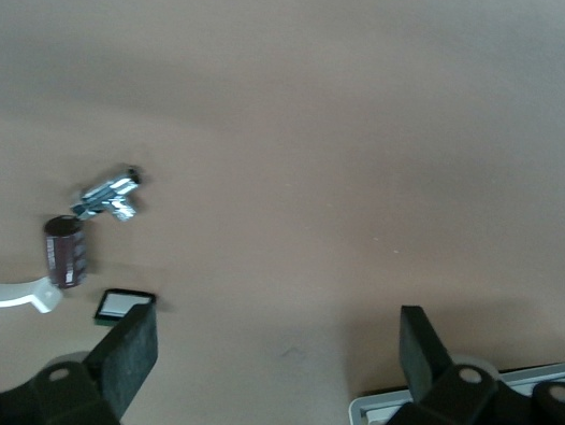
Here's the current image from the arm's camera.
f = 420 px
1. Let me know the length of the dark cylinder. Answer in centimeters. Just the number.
6.6
